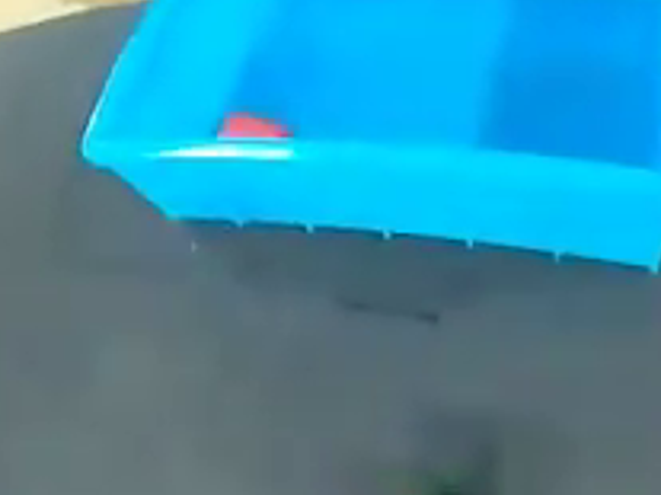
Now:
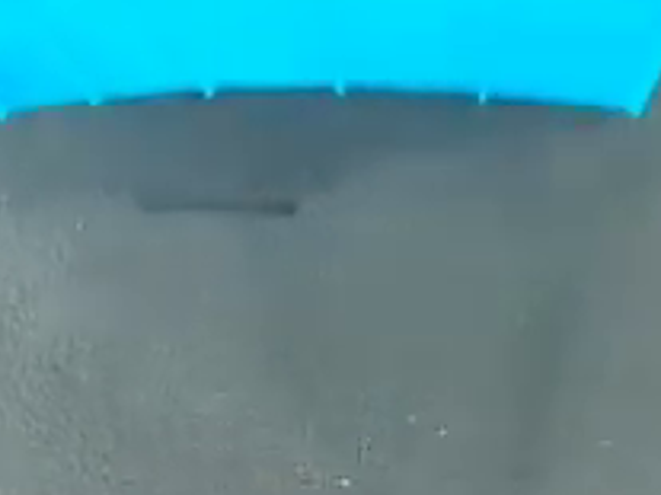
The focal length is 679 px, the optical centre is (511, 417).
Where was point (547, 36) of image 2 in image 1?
[594, 230]
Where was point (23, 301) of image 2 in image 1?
[255, 353]
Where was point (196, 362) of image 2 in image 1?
[370, 407]
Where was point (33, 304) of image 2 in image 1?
[262, 356]
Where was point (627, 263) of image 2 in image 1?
[638, 372]
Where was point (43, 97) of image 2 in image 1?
[269, 216]
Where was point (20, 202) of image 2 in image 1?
[253, 286]
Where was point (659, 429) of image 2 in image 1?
[644, 477]
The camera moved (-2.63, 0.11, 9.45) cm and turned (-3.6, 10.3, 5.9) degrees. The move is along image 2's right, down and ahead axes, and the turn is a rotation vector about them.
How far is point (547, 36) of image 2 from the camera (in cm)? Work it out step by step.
In image 1: (594, 230)
Lens distortion: too large to triangulate
Estimated depth ≈ 12.4 cm
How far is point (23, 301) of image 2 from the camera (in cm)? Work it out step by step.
In image 1: (255, 353)
Lens distortion: too large to triangulate
Estimated depth ≈ 13.2 cm
